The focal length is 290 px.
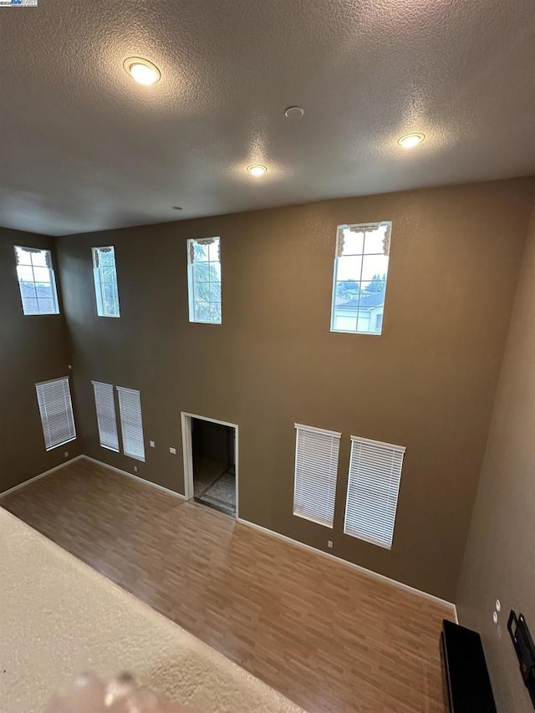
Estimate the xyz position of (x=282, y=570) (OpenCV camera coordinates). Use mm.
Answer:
(236, 3270, 4422)

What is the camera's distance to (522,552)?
231cm

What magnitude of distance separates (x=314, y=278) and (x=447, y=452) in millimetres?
2809

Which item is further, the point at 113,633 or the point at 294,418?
the point at 294,418

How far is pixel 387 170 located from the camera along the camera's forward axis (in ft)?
9.43

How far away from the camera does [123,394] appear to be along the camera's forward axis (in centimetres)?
638

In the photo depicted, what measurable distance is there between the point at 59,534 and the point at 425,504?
19.6ft

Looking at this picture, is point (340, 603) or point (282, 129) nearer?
point (282, 129)

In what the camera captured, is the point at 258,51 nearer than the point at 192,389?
Yes

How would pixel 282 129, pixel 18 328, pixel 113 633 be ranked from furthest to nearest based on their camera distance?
1. pixel 18 328
2. pixel 282 129
3. pixel 113 633

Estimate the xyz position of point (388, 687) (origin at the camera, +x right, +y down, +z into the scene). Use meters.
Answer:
(1.28, 3.51, 3.06)

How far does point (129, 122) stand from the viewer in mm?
2094

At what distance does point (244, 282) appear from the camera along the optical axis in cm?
450

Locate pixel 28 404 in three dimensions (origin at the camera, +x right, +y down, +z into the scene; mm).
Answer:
(-5239, 1064, 6352)

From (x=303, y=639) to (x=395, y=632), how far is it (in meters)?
1.15

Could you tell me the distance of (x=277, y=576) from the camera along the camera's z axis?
4332 mm

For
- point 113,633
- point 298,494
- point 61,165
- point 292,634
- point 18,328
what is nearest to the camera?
point 113,633

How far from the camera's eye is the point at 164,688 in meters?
0.50

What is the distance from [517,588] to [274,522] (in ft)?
11.2

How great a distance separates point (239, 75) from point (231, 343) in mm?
3486

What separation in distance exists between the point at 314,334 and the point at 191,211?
2634 millimetres

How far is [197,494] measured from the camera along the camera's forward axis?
20.5 ft

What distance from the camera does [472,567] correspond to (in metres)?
3.36
